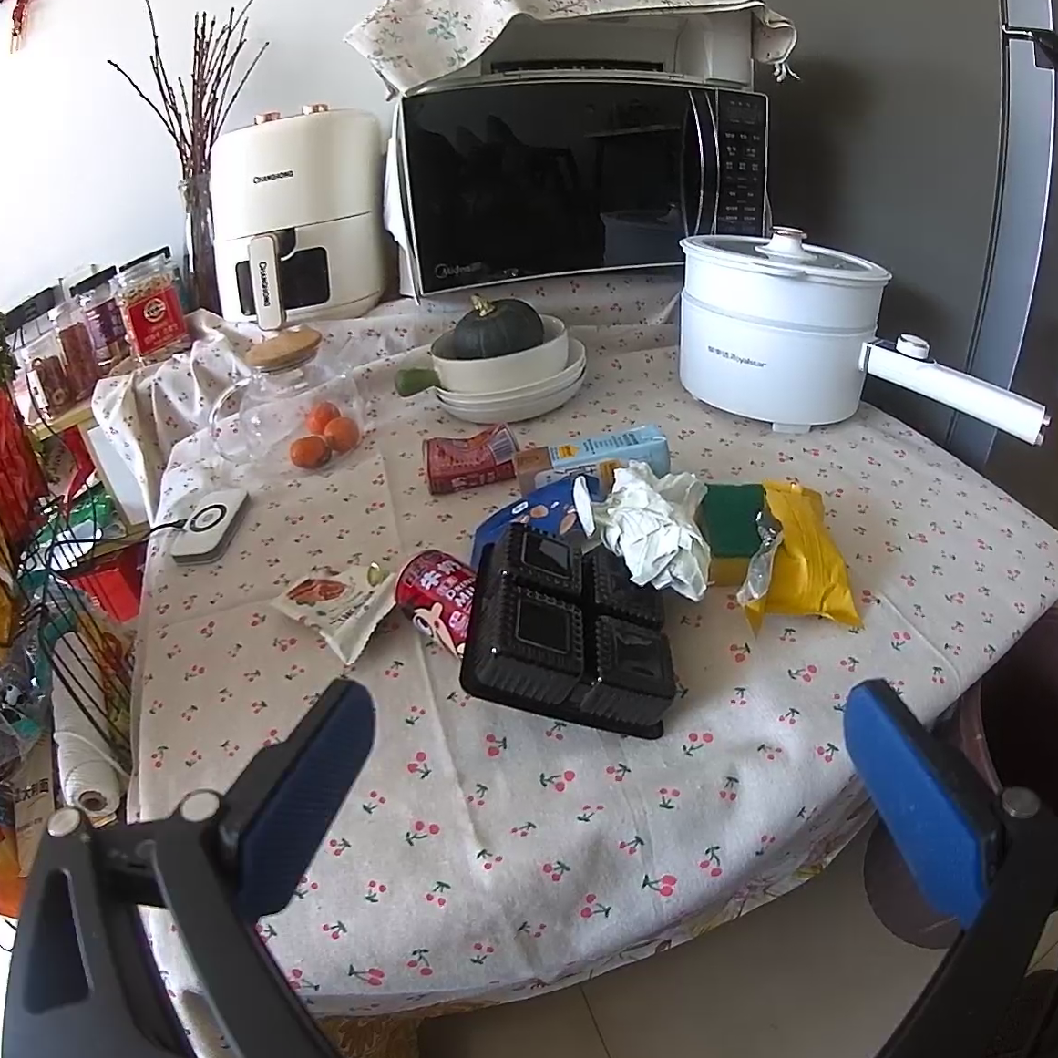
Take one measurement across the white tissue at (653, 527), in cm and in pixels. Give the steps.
Real size ≈ 6.9 cm
Edges: (593, 515), (705, 539)
Apparent size = sqrt((705 - 593)^2 + (539 - 515)^2) = 115 px
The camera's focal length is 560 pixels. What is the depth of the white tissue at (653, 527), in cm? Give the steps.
Distance from the camera = focal length * real size / apparent size = 560 * 6.9 / 115 = 33.6 cm
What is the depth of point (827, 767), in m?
0.263
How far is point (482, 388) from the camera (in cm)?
54.3
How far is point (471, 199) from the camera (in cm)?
52.7
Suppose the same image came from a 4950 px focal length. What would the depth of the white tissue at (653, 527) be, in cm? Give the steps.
Distance from the camera = focal length * real size / apparent size = 4950 * 6.9 / 115 = 297.0 cm
